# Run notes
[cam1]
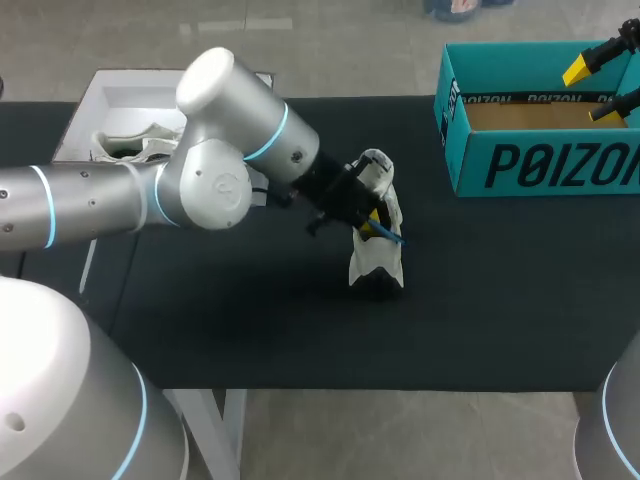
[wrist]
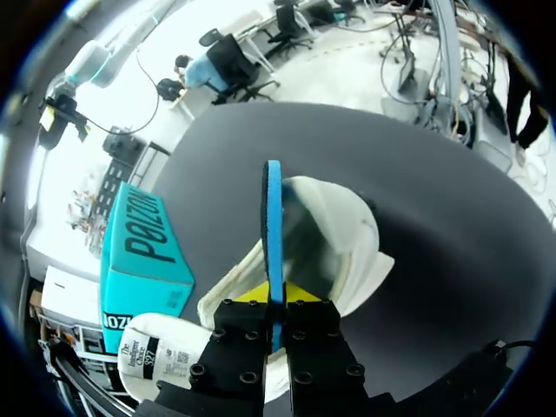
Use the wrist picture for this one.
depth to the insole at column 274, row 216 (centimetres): 9
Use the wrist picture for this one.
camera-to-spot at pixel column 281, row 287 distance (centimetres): 10
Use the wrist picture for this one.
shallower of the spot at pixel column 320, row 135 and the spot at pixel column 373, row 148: spot at pixel column 373, row 148
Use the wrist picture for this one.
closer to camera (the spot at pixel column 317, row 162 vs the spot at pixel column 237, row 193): spot at pixel column 317, row 162
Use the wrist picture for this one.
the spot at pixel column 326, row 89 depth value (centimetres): 143
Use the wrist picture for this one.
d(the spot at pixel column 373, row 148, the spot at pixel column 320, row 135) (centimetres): 8
